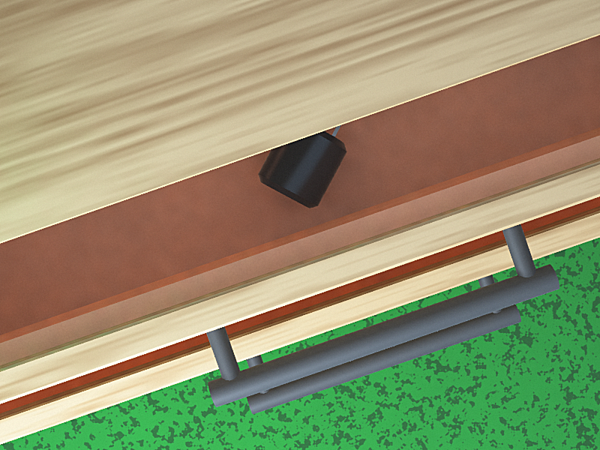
What distance separates the plug located at 304,167 from the camera? Measure in cm. Leave out the unit.
42.0
What distance separates the surface at 406,259 from the camera? Measure in cm. Leave out the unit.
35.6
What distance separates the surface at 115,255 from the camera? Measure in cm. Leave out the unit.
45.5
What distance separates the surface at 440,250 from the camera? Measure in cm. Leave out the unit.
35.6
What distance separates the surface at 259,241 from the camera? Measure in cm. Leave out the unit.
45.4
